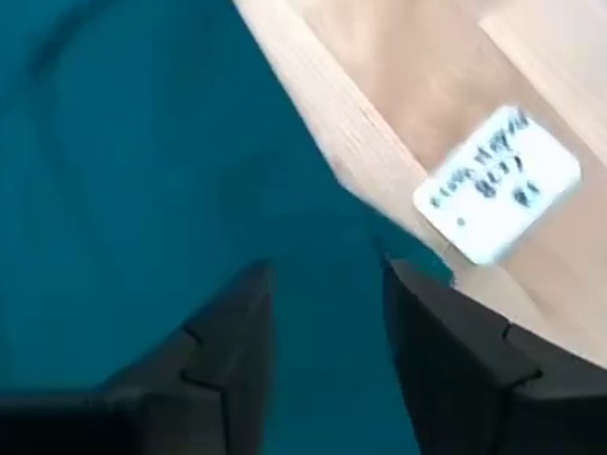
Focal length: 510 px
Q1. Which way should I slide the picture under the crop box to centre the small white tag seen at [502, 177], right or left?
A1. left

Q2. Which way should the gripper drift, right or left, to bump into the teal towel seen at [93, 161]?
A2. left

